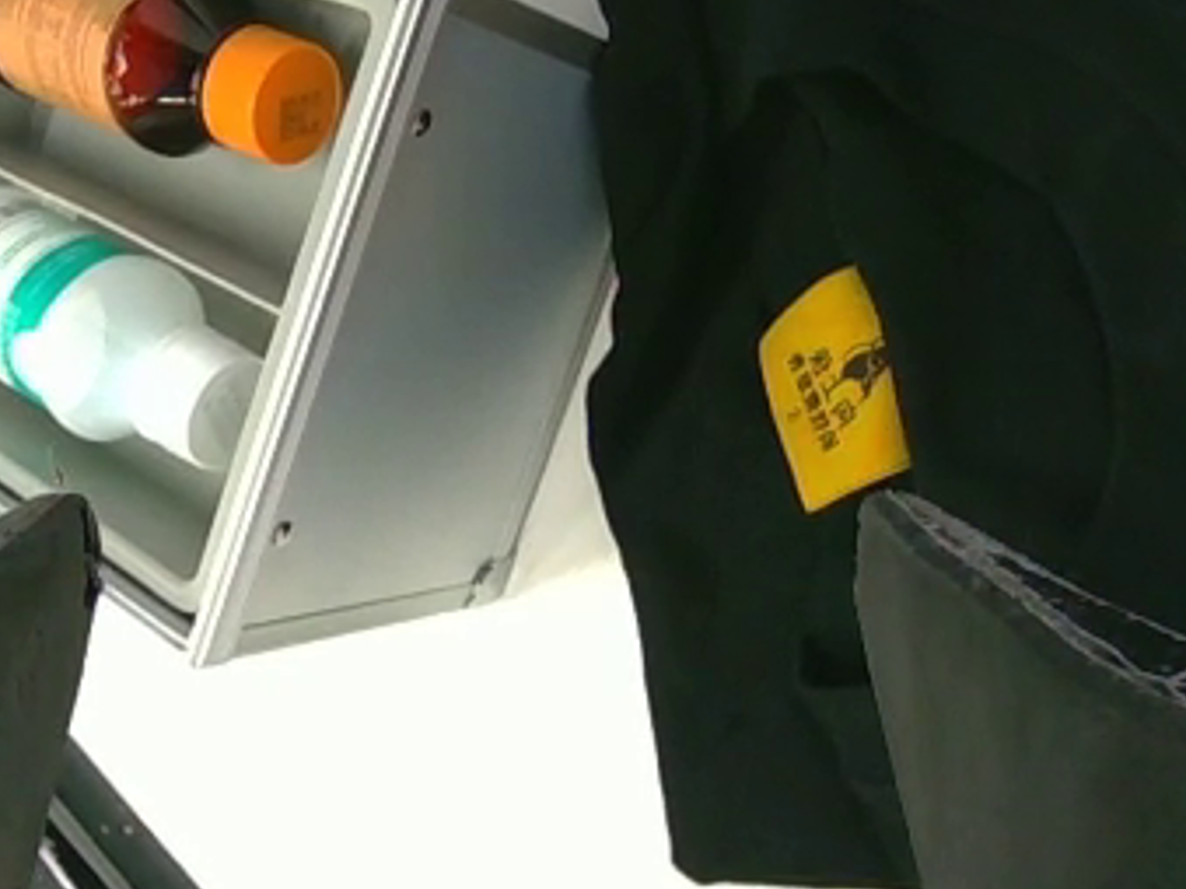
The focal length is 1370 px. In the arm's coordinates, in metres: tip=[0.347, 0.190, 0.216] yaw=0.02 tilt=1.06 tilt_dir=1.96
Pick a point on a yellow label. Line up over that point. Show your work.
Yellow label: pixel (834, 386)
Spot straight below the gripper: (905, 487)
Offset right in the image ~ -0.013 m
Offset up in the image ~ 0.021 m
Image right, in the arm's axes = (cos(yaw), sin(yaw)) = (cos(0.02), sin(0.02)) = (1.000, 0.020)
Image up, in the arm's axes = (-sin(yaw), cos(yaw)) = (-0.020, 1.000)
Move = offset right * image right + offset up * image up = -0.013 * (1.000, 0.020) + 0.021 * (-0.020, 1.000) = (-0.013, 0.021) m
Target = tip + move = (0.347, 0.190) + (-0.013, 0.021) = (0.334, 0.211) m
Distance to move = sqrt((-0.013)**2 + 0.021**2) = 0.025 m
Lined up before the move (within 0.02 m)? 0.025 >= 0.02, so no
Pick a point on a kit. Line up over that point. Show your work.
Kit: pixel (386, 362)
Spot straight below the gripper: (905, 487)
Offset right in the image ~ -0.097 m
Offset up in the image ~ 0.027 m
Image right, in the arm's axes = (cos(yaw), sin(yaw)) = (cos(0.02), sin(0.02)) = (1.000, 0.020)
Image up, in the arm's axes = (-sin(yaw), cos(yaw)) = (-0.020, 1.000)
Move = offset right * image right + offset up * image up = -0.097 * (1.000, 0.020) + 0.027 * (-0.020, 1.000) = (-0.098, 0.025) m
Target = tip + move = (0.347, 0.190) + (-0.098, 0.025) = (0.249, 0.215) m
Distance to move = sqrt((-0.098)**2 + 0.025**2) = 0.101 m
Lined up before the move (within 0.02 m)? 0.101 >= 0.02, so no
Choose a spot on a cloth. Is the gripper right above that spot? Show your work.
Cloth: pixel (1051, 152)
Spot straight below the gripper: (905, 487)
Offset right in the image ~ 0.030 m
Offset up in the image ~ 0.069 m
Image right, in the arm's axes = (cos(yaw), sin(yaw)) = (cos(0.02), sin(0.02)) = (1.000, 0.020)
Image up, in the arm's axes = (-sin(yaw), cos(yaw)) = (-0.020, 1.000)
Move = offset right * image right + offset up * image up = 0.030 * (1.000, 0.020) + 0.069 * (-0.020, 1.000) = (0.029, 0.070) m
Target = tip + move = (0.347, 0.190) + (0.029, 0.070) = (0.376, 0.260) m
Distance to move = sqrt(0.029**2 + 0.070**2) = 0.076 m
Lined up (within 0.02 m)? 0.076 >= 0.02, so no
